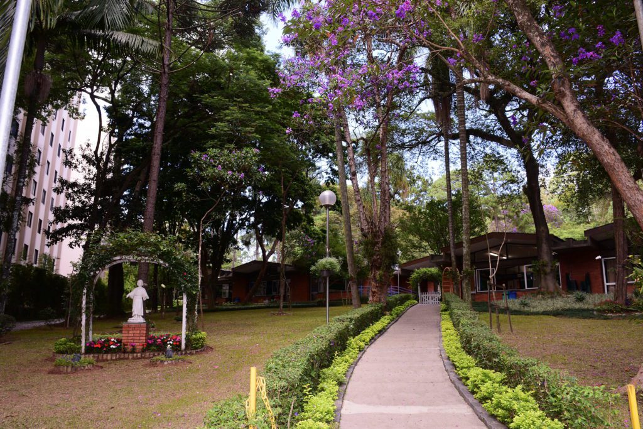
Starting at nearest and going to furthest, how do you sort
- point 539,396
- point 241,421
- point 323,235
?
1. point 241,421
2. point 539,396
3. point 323,235

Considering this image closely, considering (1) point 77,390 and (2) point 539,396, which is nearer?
(2) point 539,396

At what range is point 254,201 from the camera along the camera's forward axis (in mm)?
24422

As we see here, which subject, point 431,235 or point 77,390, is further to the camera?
point 431,235

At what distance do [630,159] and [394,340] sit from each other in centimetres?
949

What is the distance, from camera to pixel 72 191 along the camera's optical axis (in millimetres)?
22172

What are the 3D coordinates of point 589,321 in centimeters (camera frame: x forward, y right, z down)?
(1386, 840, 334)

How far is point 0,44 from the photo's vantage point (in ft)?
20.2

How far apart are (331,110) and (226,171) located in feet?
14.3

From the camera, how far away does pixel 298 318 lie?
1886 centimetres

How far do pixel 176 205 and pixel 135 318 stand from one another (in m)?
10.8

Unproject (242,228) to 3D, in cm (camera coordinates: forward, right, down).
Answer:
(2691, -483, 88)

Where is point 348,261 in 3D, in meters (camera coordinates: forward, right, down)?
(16.59, 1.02, 1.76)

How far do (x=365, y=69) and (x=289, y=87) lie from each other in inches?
265

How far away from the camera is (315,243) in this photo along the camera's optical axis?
27984 mm

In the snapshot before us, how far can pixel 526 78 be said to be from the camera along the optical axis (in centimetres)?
1076

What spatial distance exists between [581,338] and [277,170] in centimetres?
1442

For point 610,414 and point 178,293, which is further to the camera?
point 178,293

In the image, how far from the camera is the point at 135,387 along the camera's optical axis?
26.5ft

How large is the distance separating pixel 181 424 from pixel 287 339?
266 inches

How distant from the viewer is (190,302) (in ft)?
38.3

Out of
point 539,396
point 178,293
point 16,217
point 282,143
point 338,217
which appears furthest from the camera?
point 338,217

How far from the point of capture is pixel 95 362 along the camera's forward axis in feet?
33.3
